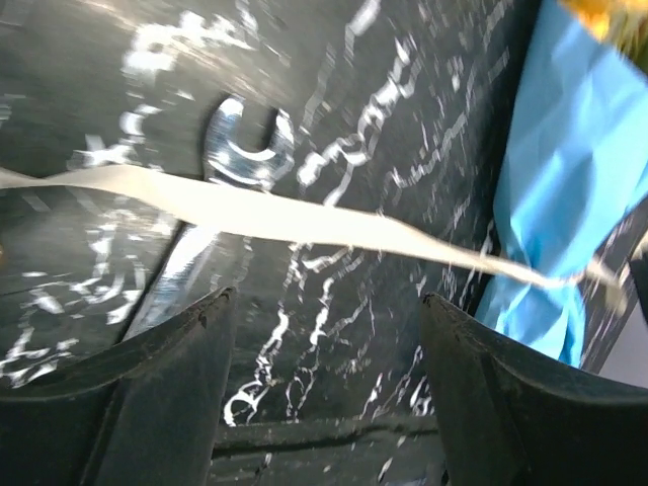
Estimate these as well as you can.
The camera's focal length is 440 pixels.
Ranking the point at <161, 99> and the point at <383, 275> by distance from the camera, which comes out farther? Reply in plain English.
That would be the point at <383, 275>.

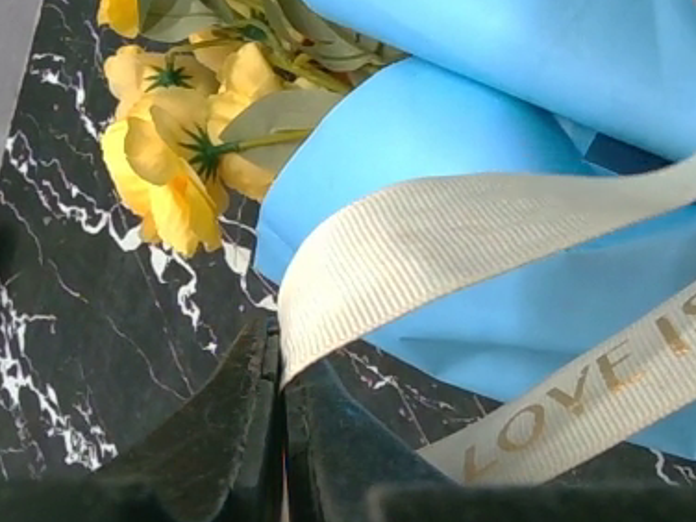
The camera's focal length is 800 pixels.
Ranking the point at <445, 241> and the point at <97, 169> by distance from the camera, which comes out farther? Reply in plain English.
That would be the point at <97, 169>.

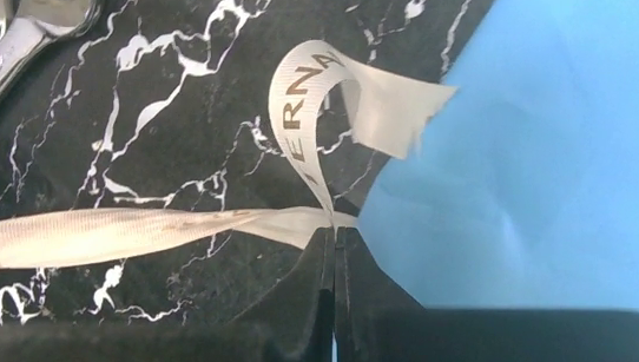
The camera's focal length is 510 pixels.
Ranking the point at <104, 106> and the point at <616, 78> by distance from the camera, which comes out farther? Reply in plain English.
That would be the point at <104, 106>.

